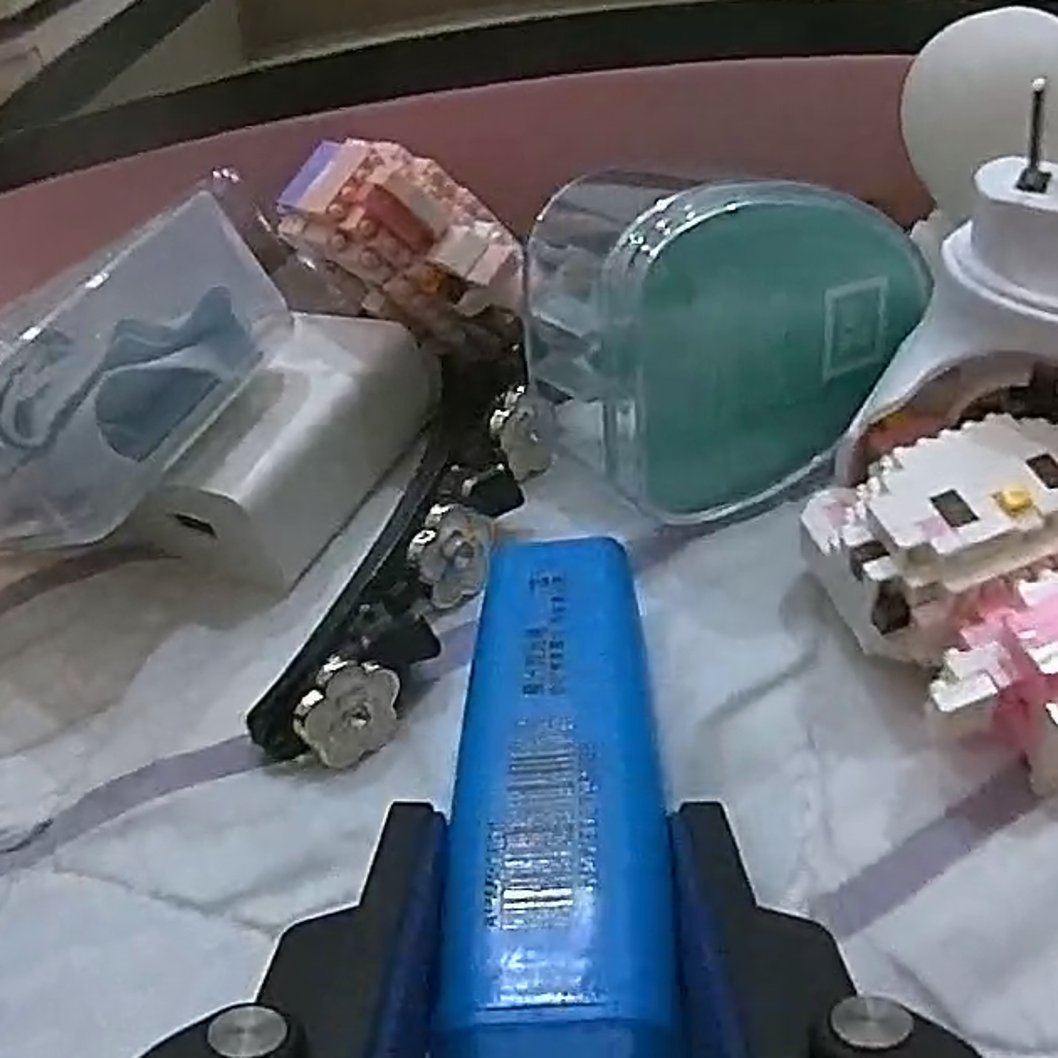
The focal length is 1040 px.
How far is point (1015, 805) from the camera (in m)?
0.119
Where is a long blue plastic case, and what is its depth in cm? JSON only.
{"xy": [553, 823], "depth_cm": 10.6}
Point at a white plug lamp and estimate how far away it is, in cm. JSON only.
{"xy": [1040, 219], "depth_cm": 12.2}
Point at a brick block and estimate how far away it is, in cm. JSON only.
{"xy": [385, 219], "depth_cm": 17.1}
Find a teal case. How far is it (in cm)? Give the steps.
Pixel: (721, 336)
Endpoints: (714, 524), (734, 180)
Size in pixels = √((734 − 714)² + (524 − 180)²) = 345 px
True size ≈ 5.4 cm
Depth = focal length × true size ÷ size in pixels = 1040 × 5.4 ÷ 345 = 16.3 cm
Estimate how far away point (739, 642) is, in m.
0.146
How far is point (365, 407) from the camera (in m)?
0.179
